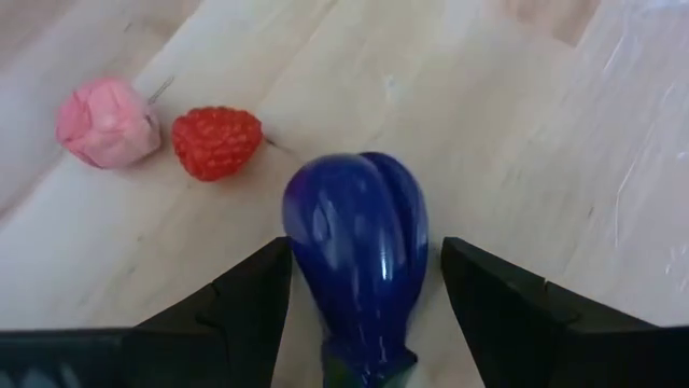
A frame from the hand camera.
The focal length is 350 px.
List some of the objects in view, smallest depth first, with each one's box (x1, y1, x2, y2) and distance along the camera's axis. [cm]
1. dark blue glossy object: [283, 153, 427, 387], 8.3 cm
2. pink ball: [56, 79, 160, 169], 10.3 cm
3. red raspberry: [172, 107, 263, 181], 10.4 cm

